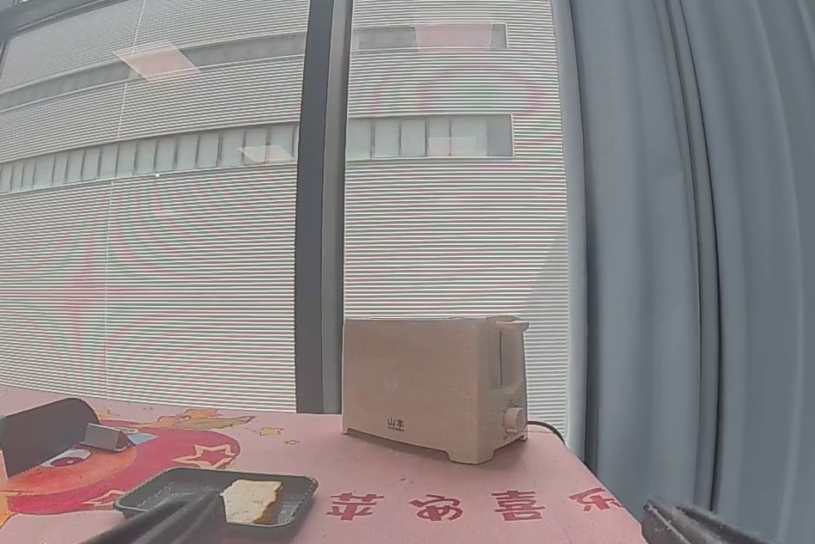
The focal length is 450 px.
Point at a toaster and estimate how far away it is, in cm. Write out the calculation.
Pixel: (434, 384)
Opposite edges: (434, 316), (434, 449)
Size in pixels = 449 − 316 = 133 px
Actual size ≈ 15.2 cm
Distance from the camera = focal length × actual size / size in pixels = 450 × 15.2 / 133 = 51.4 cm
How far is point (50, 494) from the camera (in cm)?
30.1
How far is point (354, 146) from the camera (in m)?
1.065
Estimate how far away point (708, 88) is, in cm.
85.6
